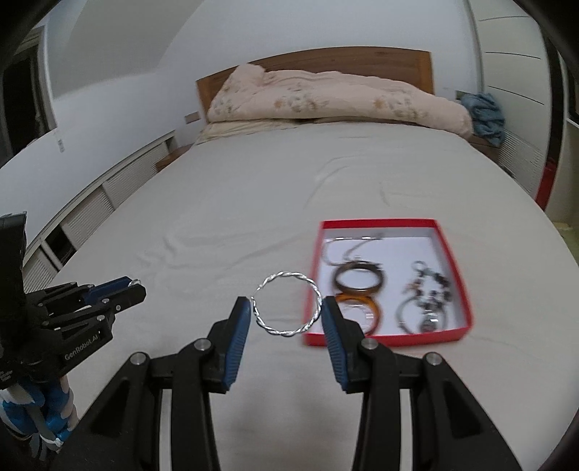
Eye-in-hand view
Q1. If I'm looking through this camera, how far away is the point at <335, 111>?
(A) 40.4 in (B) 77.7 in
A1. A

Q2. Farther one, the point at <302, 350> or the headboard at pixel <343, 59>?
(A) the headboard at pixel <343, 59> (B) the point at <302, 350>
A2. A

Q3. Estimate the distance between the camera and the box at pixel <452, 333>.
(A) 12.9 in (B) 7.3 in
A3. B

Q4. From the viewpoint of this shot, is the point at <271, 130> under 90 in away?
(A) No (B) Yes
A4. B

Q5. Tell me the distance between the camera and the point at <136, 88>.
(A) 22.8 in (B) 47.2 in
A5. B

